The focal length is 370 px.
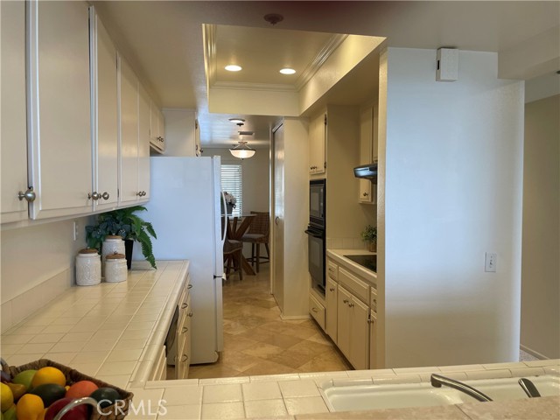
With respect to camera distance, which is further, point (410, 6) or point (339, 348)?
point (339, 348)

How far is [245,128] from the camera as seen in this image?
4.68 metres

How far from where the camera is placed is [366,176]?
8.34 ft

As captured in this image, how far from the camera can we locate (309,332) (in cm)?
375

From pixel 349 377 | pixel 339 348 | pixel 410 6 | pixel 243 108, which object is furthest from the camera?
pixel 243 108

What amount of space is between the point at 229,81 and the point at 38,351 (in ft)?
10.0

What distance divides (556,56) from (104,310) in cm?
247

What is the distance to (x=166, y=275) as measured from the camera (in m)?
2.42

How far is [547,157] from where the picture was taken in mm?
3078

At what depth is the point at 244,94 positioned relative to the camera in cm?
382

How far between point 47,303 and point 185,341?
94 cm

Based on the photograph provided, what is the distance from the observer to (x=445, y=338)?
84.1 inches

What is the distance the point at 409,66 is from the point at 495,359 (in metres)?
1.77

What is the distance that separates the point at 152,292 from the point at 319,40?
2.06 m

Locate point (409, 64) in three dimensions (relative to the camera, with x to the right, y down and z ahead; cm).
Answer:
(72, -80, 203)

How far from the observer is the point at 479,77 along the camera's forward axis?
2.09m

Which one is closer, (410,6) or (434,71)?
(410,6)

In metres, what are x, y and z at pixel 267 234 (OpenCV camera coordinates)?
(-0.23, 0.45, 6.72)

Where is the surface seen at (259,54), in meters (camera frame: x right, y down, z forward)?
(-0.16, -1.24, 2.95)

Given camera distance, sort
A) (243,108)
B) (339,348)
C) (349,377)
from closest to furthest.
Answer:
(349,377)
(339,348)
(243,108)

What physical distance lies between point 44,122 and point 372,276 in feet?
6.39

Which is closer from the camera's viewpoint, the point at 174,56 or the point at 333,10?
the point at 333,10

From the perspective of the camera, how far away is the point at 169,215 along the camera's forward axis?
9.81ft
